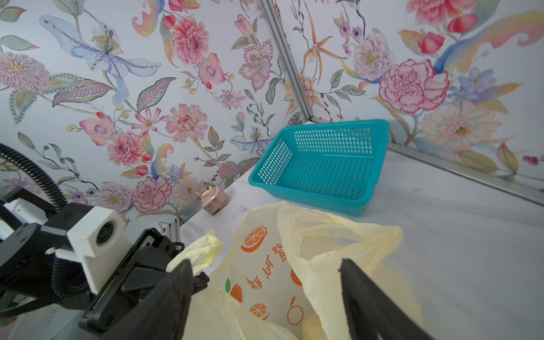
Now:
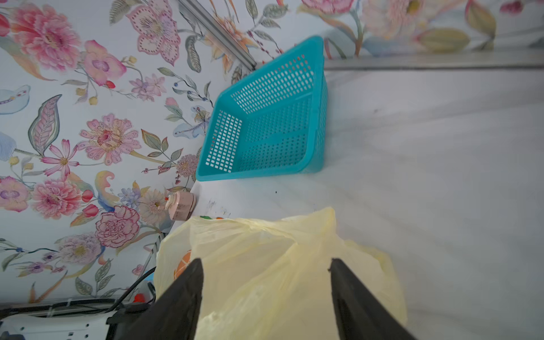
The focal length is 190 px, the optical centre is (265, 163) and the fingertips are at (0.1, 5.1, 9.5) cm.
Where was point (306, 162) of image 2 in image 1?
[364, 202]
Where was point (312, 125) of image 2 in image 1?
[372, 178]
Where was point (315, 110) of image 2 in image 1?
[376, 169]
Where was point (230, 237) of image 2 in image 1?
[318, 223]
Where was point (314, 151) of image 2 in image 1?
[371, 197]
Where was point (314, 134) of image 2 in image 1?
[373, 185]
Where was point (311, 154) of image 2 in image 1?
[368, 198]
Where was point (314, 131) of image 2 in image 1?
[374, 183]
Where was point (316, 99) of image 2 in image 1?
[378, 163]
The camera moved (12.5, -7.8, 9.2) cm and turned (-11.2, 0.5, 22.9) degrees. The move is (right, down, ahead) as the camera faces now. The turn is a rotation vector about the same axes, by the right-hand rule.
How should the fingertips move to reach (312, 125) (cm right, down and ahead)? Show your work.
Same point in image 1: (372, 178)
Lens distortion: small
With the camera's turn undone = (372, 178) rotated by (11.2, -0.5, -22.9) degrees = (362, 98)
Disparity in x = 362 - 312 = 50 px
Pixels from centre = 362 - 265 = 97 px
Depth = (focal length * move right - pixels from centre * move ahead) / disparity = (190 * 12.5 - 97 * 9.2) / 50 = (2375 - 892.4) / 50 = 1482.6 / 50 = 29.7 cm
Right of the camera: about 7.3 cm
Down from the camera: about -5.5 cm
Offset = (right, down, depth) - fingertips = (7.3, -5.5, 29.7) - (0.1, 5.1, 9.5) = (7.2, -10.6, 20.2) cm
If I closed now, would that point be between the fingertips? no
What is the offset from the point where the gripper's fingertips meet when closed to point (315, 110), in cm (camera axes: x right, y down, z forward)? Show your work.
Same point in image 1: (376, 169)
Lens distortion: small
With the camera's turn undone = (376, 169) rotated by (11.2, -0.5, -22.9) degrees = (364, 88)
Disparity in x = 364 - 315 = 49 px
Pixels from centre = 364 - 265 = 99 px
Depth = (focal length * move right - pixels from centre * move ahead) / disparity = (190 * 12.5 - 99 * 9.2) / 49 = (2375 - 910.8) / 49 = 1464.2 / 49 = 29.9 cm
Right of the camera: about 7.8 cm
Down from the camera: about -7.8 cm
Offset = (right, down, depth) - fingertips = (7.8, -7.8, 29.9) - (0.1, 5.1, 9.5) = (7.7, -12.9, 20.4) cm
If I closed now, would that point be between the fingertips? no
